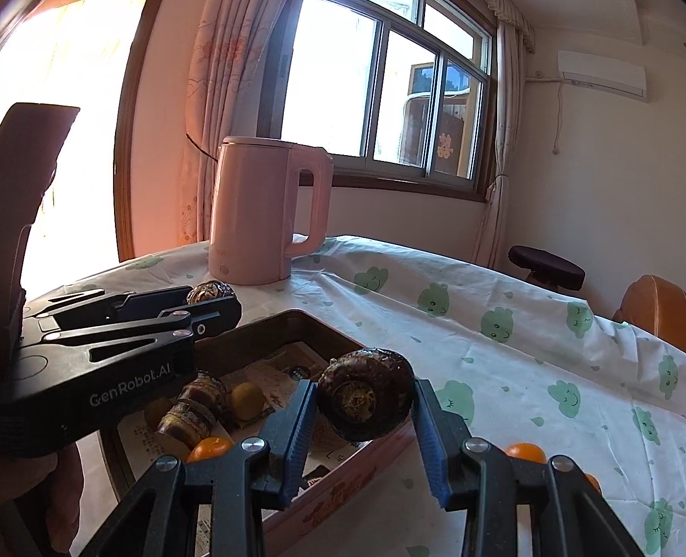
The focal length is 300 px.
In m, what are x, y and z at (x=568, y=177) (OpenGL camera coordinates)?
(1.736, 0.861, -1.745)

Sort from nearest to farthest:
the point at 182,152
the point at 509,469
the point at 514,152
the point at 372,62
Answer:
the point at 509,469 → the point at 182,152 → the point at 372,62 → the point at 514,152

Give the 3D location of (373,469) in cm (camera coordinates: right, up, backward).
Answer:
(1.7, -11.2, -15.0)

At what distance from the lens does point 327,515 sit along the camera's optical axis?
0.419 ft

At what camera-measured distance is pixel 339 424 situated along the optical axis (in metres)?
0.107

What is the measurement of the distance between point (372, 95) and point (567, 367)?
58.67 inches

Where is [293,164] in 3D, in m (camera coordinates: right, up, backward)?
(-0.069, 0.159, -0.390)

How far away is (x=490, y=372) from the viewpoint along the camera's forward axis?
0.886ft

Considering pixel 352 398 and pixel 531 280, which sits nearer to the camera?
pixel 352 398

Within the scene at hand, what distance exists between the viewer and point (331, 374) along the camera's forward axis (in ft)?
0.376

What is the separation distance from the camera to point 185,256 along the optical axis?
0.456 m

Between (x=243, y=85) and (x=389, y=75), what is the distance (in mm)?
926

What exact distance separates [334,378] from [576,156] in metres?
2.593

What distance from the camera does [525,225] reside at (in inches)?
82.58

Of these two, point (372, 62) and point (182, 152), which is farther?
point (372, 62)

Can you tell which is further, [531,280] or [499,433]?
[531,280]

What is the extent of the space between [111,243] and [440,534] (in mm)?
1199

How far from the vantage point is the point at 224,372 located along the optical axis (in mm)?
237

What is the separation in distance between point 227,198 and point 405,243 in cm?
143.3

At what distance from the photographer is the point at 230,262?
0.415 metres

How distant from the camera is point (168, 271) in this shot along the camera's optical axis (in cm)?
41.0

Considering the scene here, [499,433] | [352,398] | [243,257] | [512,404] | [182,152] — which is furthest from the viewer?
[182,152]

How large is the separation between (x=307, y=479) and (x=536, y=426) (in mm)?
198
